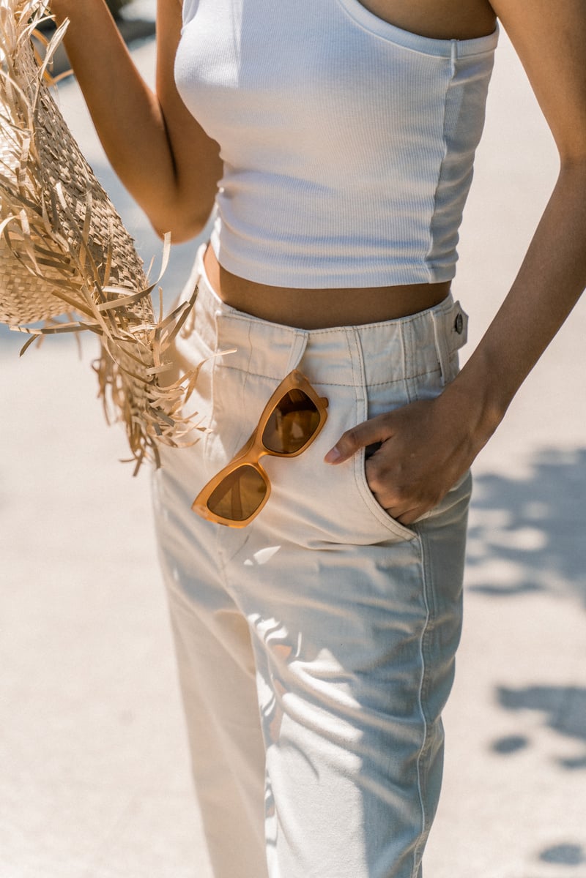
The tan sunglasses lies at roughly 1.25 metres from the camera.
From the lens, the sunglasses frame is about 1.25 metres away.
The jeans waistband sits 1.23 metres from the camera.
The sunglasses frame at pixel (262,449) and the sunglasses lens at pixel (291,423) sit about 0.03 metres from each other.
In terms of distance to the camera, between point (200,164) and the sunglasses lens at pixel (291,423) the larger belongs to point (200,164).
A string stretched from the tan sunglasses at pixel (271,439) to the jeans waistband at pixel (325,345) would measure 0.09 metres.
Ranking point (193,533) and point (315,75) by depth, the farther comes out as point (193,533).
